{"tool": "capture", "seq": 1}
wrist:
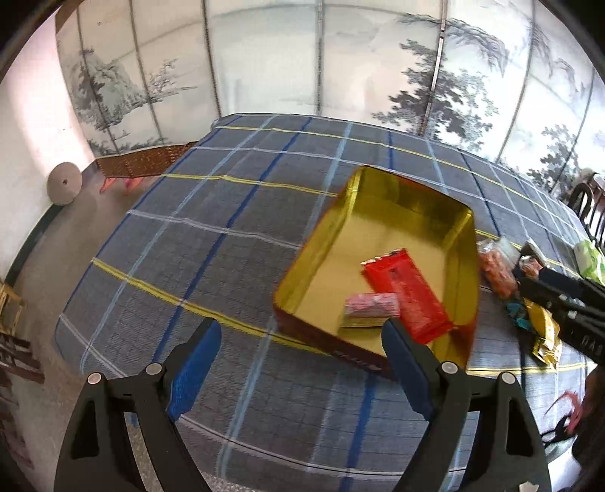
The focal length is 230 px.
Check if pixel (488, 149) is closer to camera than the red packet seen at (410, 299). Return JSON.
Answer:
{"result": false}
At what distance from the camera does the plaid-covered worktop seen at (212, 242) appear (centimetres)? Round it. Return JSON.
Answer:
{"result_cm": 28}
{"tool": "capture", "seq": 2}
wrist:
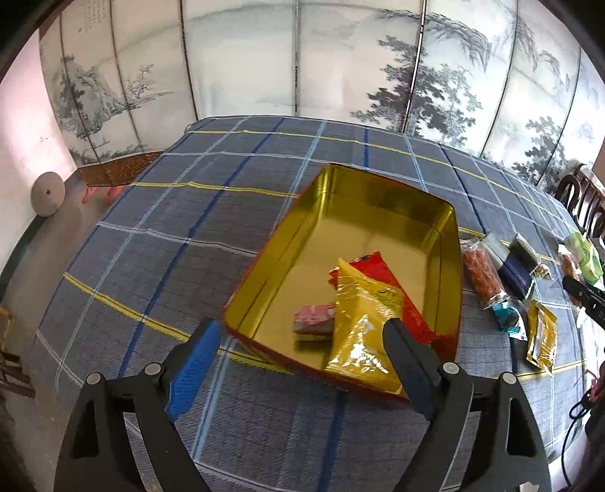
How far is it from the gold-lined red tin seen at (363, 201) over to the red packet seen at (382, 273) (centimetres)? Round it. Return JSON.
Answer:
{"result_cm": 12}
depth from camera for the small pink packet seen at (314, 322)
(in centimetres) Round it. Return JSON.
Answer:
{"result_cm": 17}
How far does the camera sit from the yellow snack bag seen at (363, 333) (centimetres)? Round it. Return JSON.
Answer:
{"result_cm": 15}
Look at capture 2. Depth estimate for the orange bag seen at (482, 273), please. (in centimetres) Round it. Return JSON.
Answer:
{"result_cm": 22}
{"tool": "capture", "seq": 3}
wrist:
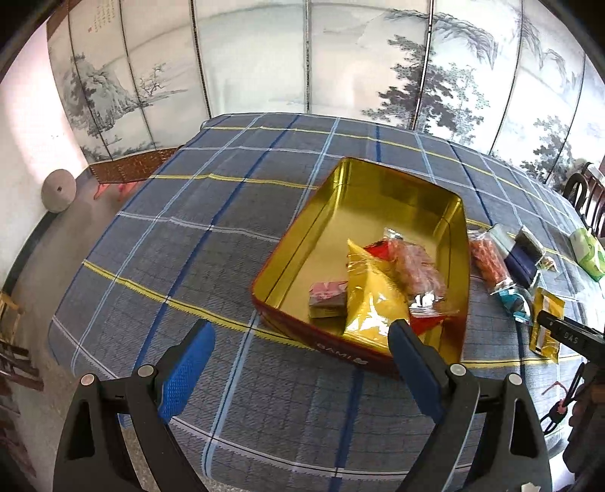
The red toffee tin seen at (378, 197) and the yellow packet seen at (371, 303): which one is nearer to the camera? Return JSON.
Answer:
{"result": "yellow packet"}
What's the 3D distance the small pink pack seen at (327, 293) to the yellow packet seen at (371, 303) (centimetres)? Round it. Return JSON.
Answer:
{"result_cm": 4}
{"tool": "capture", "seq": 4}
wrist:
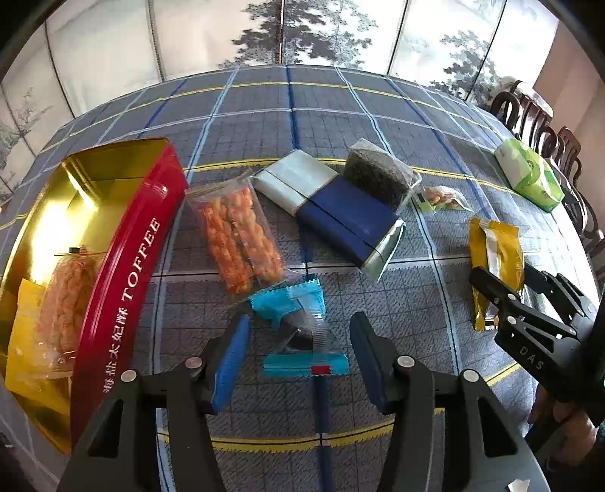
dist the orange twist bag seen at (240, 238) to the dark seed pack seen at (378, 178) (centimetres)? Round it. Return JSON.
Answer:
{"result_cm": 11}
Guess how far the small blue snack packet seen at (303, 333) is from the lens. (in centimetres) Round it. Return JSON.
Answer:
{"result_cm": 11}
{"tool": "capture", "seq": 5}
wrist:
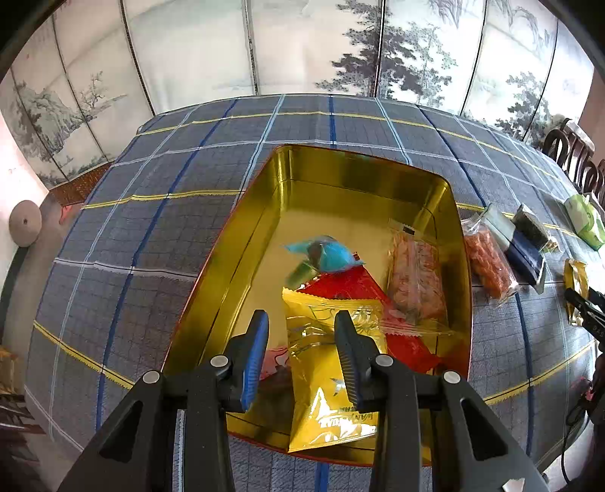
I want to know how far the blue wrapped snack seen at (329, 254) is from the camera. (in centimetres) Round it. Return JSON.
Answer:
{"result_cm": 16}
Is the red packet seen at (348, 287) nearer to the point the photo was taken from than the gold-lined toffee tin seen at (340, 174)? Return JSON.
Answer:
{"result": true}
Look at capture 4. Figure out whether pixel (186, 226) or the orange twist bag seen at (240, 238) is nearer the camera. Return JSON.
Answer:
{"result": "orange twist bag seen at (240, 238)"}
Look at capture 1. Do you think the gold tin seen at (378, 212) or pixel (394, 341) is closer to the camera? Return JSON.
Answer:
{"result": "pixel (394, 341)"}
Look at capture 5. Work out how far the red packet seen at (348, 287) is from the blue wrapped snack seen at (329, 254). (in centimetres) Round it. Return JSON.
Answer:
{"result_cm": 3}
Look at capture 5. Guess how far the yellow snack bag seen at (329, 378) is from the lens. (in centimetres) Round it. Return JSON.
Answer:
{"result_cm": 10}
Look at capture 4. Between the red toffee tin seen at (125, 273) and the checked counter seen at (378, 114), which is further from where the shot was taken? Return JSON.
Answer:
{"result": "checked counter"}
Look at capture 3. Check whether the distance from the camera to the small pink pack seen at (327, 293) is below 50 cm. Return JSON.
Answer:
{"result": true}
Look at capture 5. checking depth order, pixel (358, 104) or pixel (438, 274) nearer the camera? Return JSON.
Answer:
{"result": "pixel (438, 274)"}
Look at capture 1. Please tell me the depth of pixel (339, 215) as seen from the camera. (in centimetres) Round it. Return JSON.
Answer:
{"result_cm": 28}
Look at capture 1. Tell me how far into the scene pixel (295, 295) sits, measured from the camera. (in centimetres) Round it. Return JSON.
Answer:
{"result_cm": 23}
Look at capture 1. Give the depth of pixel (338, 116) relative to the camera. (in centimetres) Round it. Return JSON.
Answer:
{"result_cm": 94}
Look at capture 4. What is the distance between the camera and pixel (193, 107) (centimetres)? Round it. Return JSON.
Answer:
{"result_cm": 26}
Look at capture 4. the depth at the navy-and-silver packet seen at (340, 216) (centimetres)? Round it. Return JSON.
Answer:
{"result_cm": 16}
